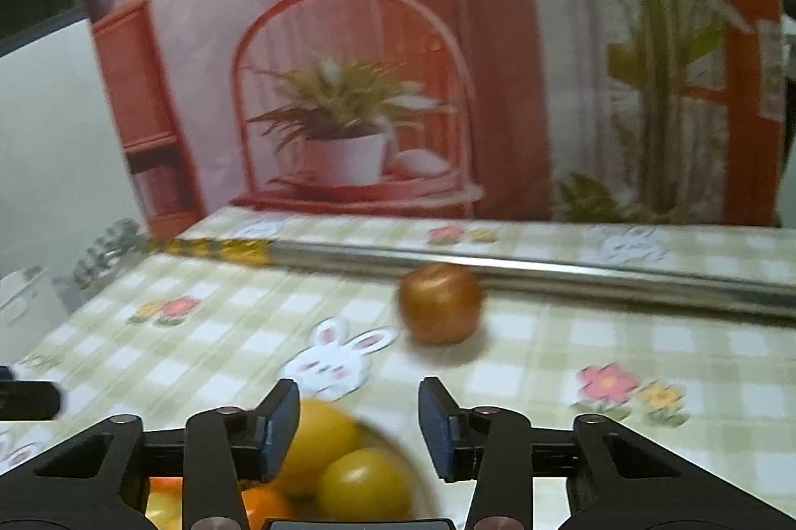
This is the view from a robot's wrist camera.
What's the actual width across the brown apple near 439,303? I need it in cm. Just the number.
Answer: 6.3
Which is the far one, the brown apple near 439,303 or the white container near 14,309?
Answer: white container
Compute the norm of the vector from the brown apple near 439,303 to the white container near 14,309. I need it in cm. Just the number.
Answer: 118.0
